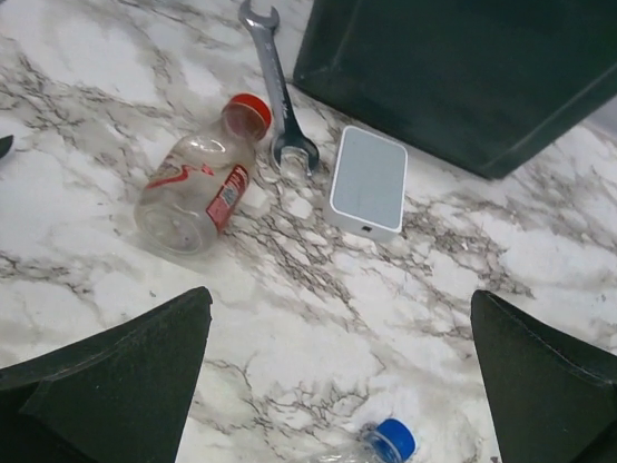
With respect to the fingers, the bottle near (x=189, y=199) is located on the left.
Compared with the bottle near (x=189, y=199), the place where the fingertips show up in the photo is lower.
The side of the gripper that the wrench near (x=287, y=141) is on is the left.
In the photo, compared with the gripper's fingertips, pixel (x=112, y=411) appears lower.
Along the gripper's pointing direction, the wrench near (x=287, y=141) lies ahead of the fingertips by 25.1 centimeters.
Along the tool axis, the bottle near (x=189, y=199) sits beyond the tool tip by 12.4 centimeters.
